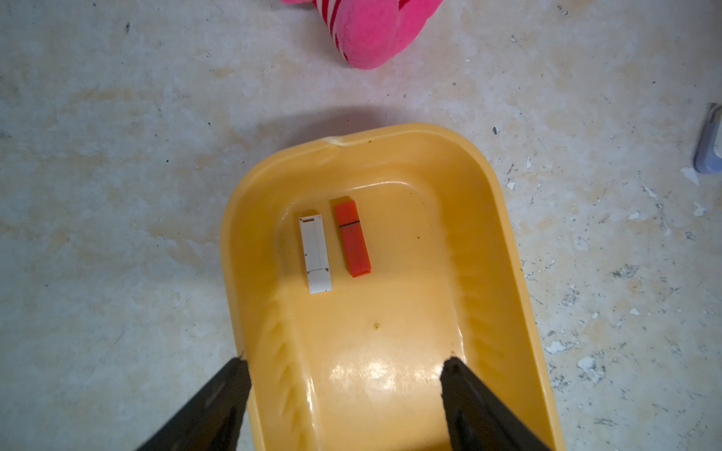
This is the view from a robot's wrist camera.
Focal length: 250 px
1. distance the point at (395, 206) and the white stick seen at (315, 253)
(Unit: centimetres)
about 7.3 centimetres
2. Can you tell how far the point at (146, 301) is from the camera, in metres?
about 0.199 metres
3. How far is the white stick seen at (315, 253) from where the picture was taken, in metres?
about 0.194 metres
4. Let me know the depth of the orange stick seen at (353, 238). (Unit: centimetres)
about 19.6 centimetres
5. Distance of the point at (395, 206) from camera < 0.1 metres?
no
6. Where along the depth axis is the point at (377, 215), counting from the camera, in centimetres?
about 20.5 centimetres
